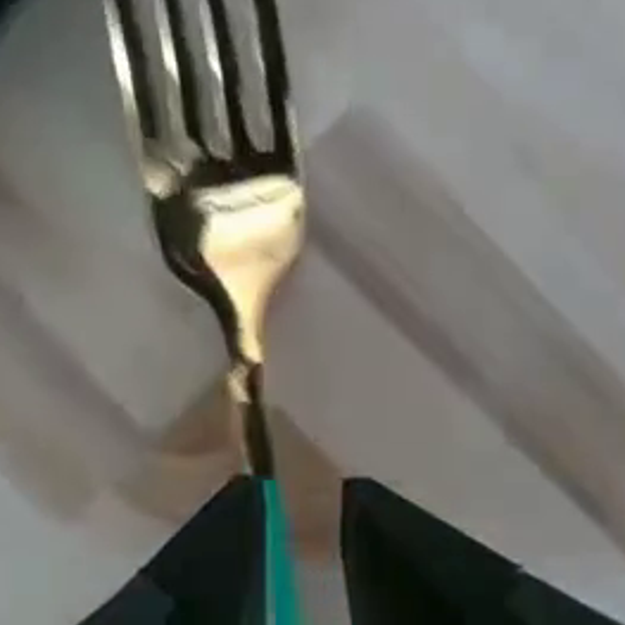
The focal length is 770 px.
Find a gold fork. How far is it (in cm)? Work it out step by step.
Location: (219, 169)
Endpoints: (154, 217), (302, 195)
Size in pixels = √((302 − 154)² + (217 − 195)²) = 150 px
Physical size ≈ 2.3 cm
Depth = focal length × physical size / size in pixels = 770 × 2.3 / 150 = 11.8 cm
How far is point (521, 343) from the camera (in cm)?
12.9
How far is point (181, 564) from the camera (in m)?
0.07
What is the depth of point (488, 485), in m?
0.13
